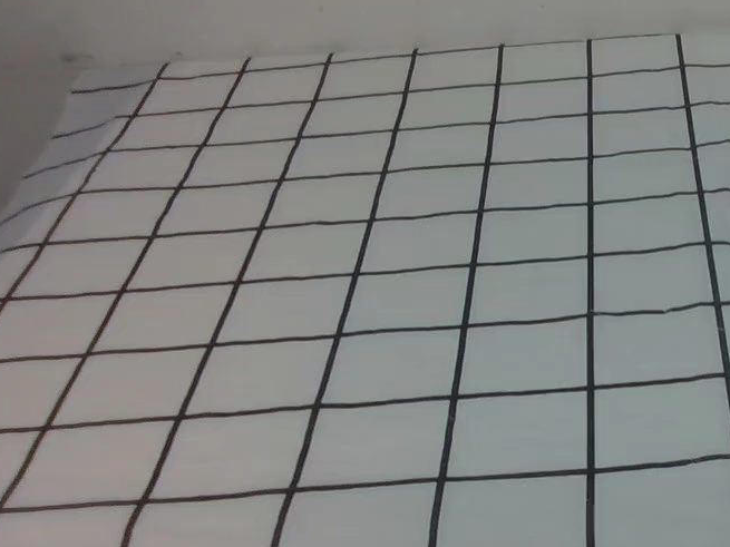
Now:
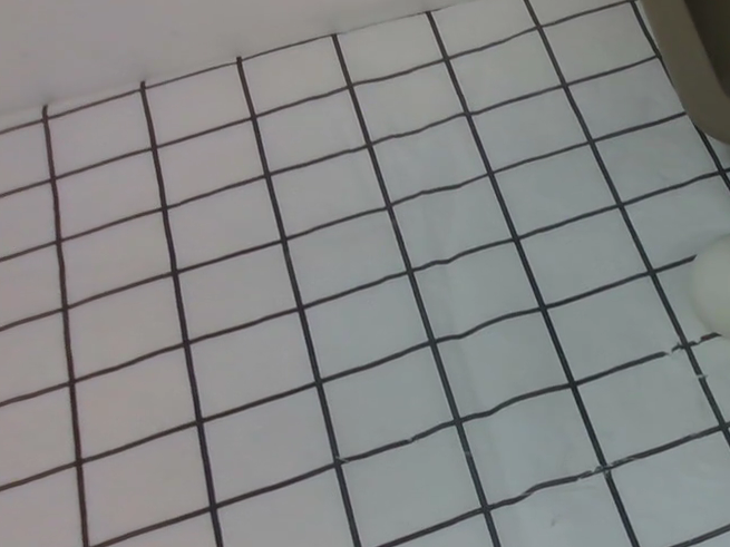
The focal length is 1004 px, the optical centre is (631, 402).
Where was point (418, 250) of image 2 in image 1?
[712, 179]
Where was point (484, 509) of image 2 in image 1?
[726, 375]
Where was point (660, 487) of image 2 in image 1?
out of view
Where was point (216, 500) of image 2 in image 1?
[469, 322]
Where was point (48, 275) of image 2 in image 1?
[378, 150]
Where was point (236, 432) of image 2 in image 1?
[504, 278]
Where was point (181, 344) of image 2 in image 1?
[475, 211]
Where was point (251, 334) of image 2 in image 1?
[540, 214]
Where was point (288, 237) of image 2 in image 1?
[594, 156]
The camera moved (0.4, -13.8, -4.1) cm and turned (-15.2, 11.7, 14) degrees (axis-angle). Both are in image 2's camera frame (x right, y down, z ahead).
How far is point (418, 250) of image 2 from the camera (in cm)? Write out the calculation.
Same point in image 1: (712, 179)
Lens distortion: small
Corrected for the turn = (712, 179) rotated by (15.2, -11.7, -14) degrees = (406, -116)
Shift in y = -116 - 250 = -366 px
Pixels from centre = -116 - 402 = -518 px
Depth = (focal length · move down - pixels from centre · move ahead) / shift = (1004 · (-13.8) - (-518) · (-4.1)) / (-366) = (-13855.2 - 2123.8) / (-366) = -15979 / (-366) = 43.7 cm
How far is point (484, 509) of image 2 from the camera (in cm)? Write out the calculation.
Same point in image 1: (726, 375)
Lens distortion: small
Corrected for the turn = (726, 375) rotated by (15.2, -11.7, -14) degrees = (477, 103)
Shift in y = 103 - 509 = -406 px
Pixels from centre = 103 - 402 = -299 px
Depth = (focal length · move down - pixels from centre · move ahead) / shift = (1004 · (-13.8) - (-299) · (-4.1)) / (-406) = (-13855.2 - 1225.9) / (-406) = -15081.1 / (-406) = 37.1 cm
